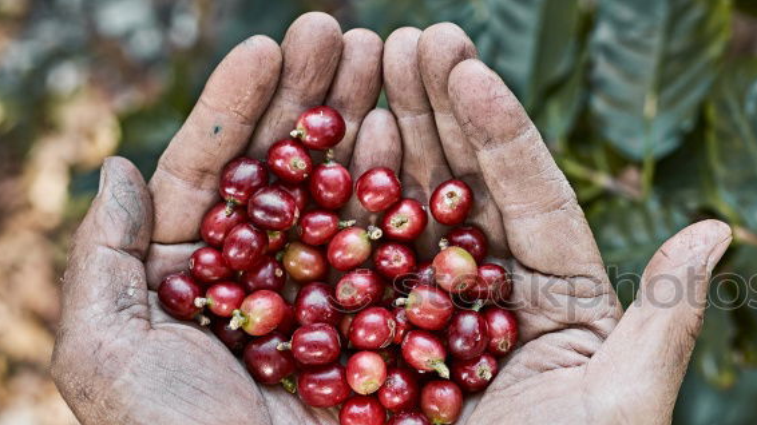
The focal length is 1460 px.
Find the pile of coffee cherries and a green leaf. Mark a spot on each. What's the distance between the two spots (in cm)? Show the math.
Pile of coffee cherries: pixel (348, 293), depth ≈ 48.8 cm
Green leaf: pixel (657, 48), depth ≈ 51.8 cm
Difference across the image ≈ 13.7 cm
Depth difference = 51.8 - 48.8 = 3.0 cm
Straight-line distance = √(difference across the image² + depth difference²) = √(13.7² + 3.0²) = 14.0 cm
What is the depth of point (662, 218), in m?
0.508
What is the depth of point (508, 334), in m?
0.468
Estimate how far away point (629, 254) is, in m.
0.504
